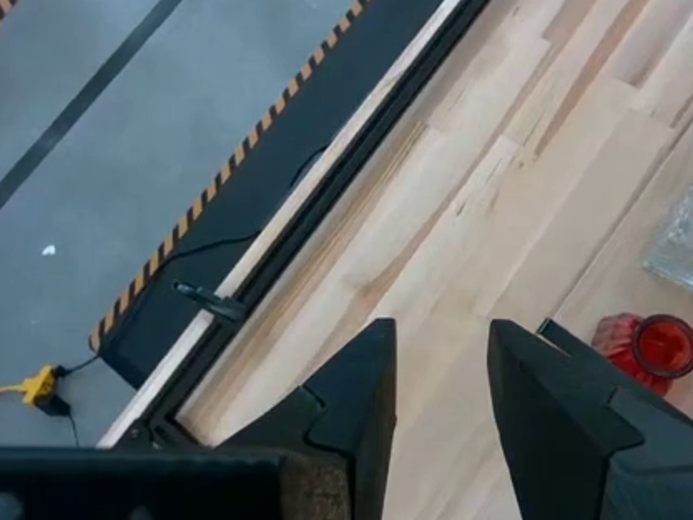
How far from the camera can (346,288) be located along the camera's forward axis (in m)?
0.513

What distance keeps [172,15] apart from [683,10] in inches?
68.20

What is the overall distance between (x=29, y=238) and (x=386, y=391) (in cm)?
191.3

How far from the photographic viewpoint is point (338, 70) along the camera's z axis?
5.208 ft

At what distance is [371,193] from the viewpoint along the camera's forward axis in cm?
53.3

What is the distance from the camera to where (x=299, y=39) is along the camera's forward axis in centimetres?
169.6

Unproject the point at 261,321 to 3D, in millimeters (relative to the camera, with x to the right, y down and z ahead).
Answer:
(-79, 58, 525)

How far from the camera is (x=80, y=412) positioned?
1.510 meters

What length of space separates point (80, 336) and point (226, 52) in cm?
96.4

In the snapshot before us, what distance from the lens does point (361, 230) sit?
525mm

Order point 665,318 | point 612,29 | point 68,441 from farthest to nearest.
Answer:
point 68,441 > point 612,29 > point 665,318

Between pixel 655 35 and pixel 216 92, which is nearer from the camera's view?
pixel 655 35

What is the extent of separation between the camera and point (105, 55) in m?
1.873

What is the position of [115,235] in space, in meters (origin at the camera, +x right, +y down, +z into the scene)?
(-0.674, -0.074, 1.653)

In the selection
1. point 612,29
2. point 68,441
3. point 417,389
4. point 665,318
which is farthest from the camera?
point 68,441

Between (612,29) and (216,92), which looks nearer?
(612,29)

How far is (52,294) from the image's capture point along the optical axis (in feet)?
5.405

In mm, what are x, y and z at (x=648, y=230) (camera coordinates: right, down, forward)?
(247, -24, 415)

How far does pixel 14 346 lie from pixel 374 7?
1.448 metres

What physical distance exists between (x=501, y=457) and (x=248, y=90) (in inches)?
58.58

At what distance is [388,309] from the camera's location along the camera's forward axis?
0.497 metres

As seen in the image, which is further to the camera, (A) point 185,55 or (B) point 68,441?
(A) point 185,55

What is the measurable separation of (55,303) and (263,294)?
1.347 m
